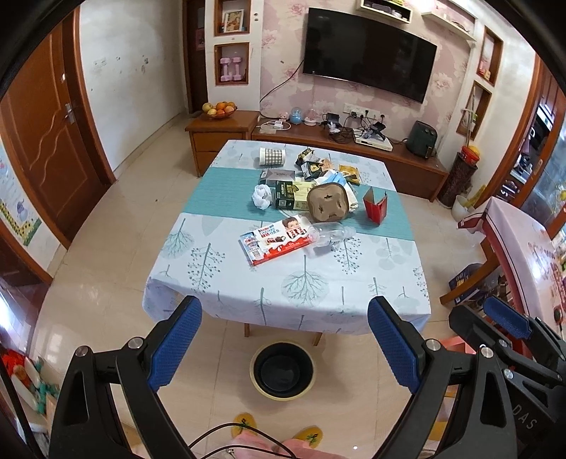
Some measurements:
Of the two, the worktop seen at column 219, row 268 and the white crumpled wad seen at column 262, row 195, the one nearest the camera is the worktop.
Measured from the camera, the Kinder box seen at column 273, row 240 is 20 in away.
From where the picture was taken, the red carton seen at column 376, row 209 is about 20 in away.
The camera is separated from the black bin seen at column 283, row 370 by 35 in.
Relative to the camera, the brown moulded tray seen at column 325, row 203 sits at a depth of 20 in.
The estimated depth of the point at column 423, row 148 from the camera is 59 in.
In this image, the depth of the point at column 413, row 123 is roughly 61 in.
